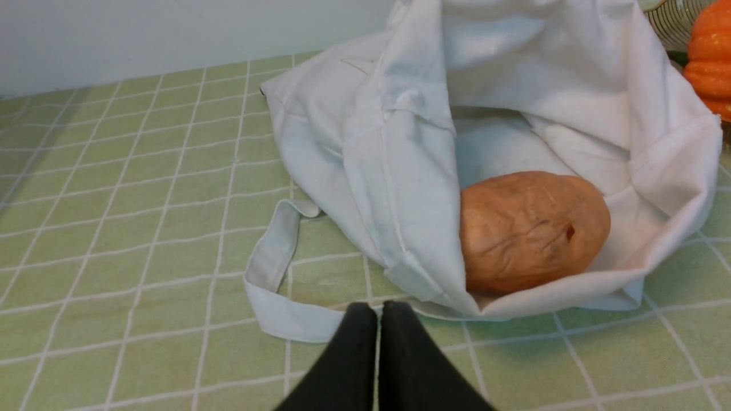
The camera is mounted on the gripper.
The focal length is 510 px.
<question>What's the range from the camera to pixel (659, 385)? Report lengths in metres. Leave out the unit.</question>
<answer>0.232</answer>
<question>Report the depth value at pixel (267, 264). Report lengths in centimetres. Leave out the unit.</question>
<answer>30.8</answer>
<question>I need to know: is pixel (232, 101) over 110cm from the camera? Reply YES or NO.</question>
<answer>NO</answer>
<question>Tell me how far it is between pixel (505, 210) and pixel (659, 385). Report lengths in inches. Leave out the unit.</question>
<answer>4.1</answer>
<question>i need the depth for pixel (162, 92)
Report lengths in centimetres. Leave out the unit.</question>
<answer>49.5</answer>
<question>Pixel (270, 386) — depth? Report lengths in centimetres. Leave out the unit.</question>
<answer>25.1</answer>
